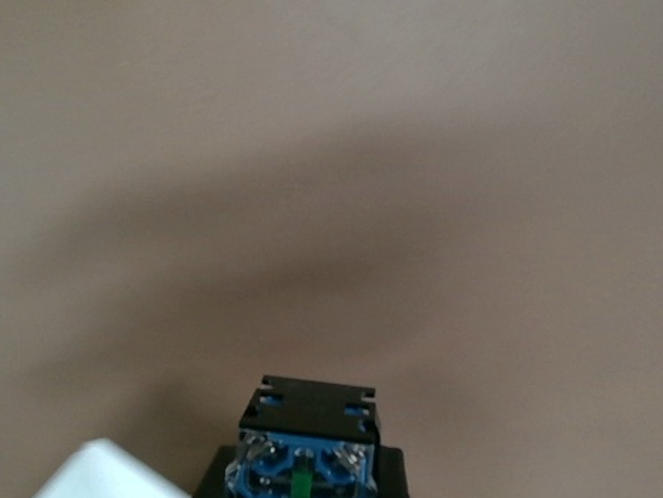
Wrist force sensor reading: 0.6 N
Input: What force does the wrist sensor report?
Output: The wrist sensor reports a force of 0.6 N.
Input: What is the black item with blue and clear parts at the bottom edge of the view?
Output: A small mechanical or electronic component
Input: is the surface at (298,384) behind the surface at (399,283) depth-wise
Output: No
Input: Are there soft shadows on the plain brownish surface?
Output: Yes, there are.
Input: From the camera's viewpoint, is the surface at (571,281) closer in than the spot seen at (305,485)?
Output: No
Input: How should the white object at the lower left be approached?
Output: Approach it slowly and obtain a fuller view before grasping, as only a corner of it is visible.
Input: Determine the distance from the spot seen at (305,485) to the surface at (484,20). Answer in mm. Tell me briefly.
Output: ~345 mm
